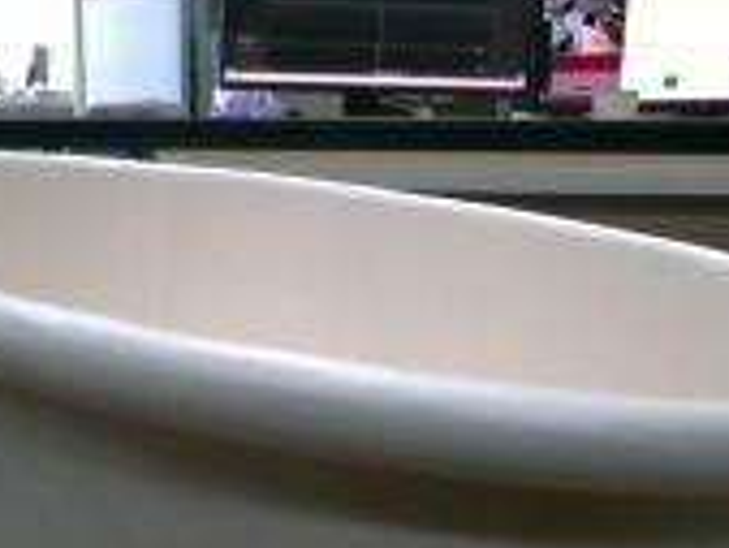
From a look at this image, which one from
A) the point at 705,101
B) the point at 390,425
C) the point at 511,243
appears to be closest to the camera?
the point at 390,425

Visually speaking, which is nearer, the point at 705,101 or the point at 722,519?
the point at 722,519

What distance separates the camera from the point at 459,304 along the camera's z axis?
0.13 metres

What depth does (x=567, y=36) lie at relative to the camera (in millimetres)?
1962

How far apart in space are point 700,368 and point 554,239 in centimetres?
2.6

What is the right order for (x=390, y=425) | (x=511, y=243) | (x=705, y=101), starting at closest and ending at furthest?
(x=390, y=425)
(x=511, y=243)
(x=705, y=101)

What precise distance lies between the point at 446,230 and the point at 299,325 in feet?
0.09

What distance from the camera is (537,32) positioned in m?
1.95

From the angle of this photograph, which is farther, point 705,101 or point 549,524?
point 705,101

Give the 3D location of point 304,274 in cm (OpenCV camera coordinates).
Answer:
(-1.0, 0.0, 14.4)

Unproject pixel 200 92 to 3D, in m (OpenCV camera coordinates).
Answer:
(-0.838, -0.914, 4.760)

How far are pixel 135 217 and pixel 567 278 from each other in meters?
0.06

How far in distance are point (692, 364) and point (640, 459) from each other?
0.194ft

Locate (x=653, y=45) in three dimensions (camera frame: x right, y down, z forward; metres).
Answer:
(0.526, -0.423, 1.926)

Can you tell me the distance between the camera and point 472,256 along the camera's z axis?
131 mm

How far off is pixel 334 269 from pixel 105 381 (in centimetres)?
9.9

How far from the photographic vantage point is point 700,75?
1914 mm

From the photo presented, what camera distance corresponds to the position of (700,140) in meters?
1.22

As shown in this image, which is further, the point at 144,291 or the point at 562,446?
the point at 144,291

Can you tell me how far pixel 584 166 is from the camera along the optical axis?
1.55 m

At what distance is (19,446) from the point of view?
1.88 inches

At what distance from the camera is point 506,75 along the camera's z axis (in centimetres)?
195.2

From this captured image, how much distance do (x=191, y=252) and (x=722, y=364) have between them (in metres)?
0.08
